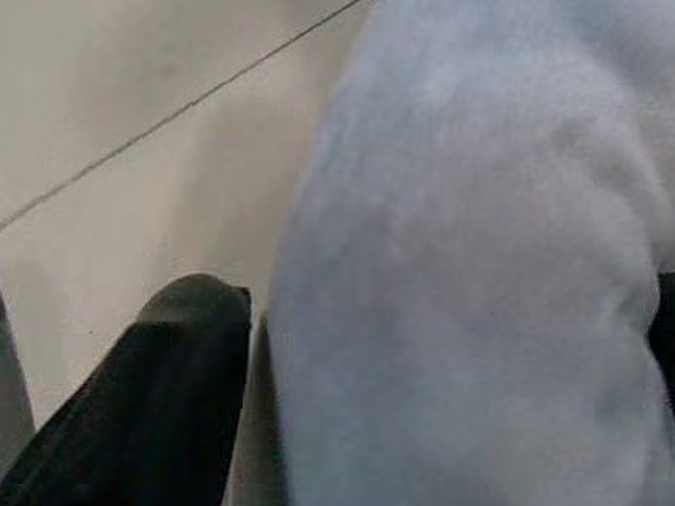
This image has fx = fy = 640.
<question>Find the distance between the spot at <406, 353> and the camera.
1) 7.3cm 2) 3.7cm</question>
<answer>1</answer>
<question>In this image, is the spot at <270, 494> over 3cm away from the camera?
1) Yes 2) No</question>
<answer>1</answer>
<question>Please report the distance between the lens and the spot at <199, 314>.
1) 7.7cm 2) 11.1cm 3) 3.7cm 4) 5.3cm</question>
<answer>1</answer>
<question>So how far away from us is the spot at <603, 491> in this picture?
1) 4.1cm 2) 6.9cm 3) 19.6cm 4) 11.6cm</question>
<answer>2</answer>
